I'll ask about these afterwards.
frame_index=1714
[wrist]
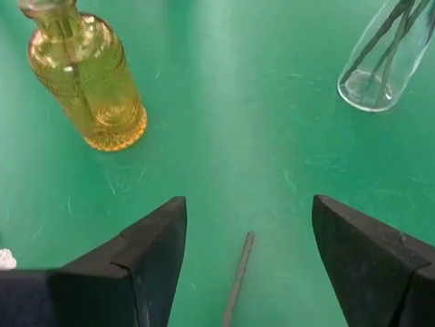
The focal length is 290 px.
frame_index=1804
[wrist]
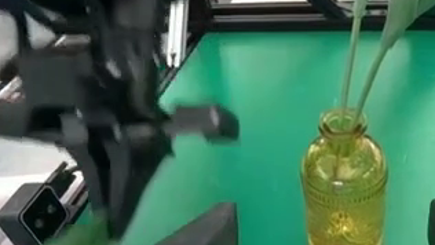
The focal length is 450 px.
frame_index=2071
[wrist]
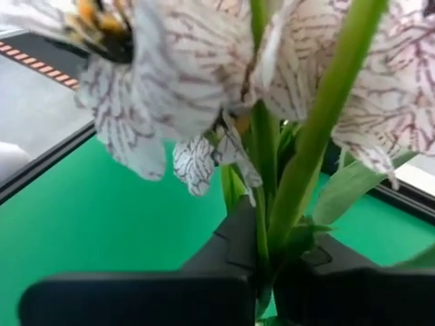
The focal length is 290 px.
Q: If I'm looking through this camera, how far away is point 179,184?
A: about 430 millimeters
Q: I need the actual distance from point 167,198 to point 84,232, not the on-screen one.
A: about 114 millimeters
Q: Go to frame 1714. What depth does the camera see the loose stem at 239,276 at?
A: about 209 millimeters
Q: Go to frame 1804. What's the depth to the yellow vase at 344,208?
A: about 305 millimeters
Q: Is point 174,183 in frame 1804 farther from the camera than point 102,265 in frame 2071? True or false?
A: true
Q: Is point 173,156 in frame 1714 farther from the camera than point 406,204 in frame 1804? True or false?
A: false
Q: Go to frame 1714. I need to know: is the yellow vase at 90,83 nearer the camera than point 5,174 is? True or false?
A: true
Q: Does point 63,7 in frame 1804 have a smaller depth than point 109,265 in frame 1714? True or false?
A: false
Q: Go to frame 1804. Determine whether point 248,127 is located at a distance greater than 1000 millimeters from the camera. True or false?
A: false
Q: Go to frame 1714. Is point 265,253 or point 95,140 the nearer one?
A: point 265,253
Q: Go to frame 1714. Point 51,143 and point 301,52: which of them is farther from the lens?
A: point 301,52
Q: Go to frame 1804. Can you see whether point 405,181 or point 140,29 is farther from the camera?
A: point 405,181
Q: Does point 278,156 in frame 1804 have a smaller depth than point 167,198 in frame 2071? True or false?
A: false
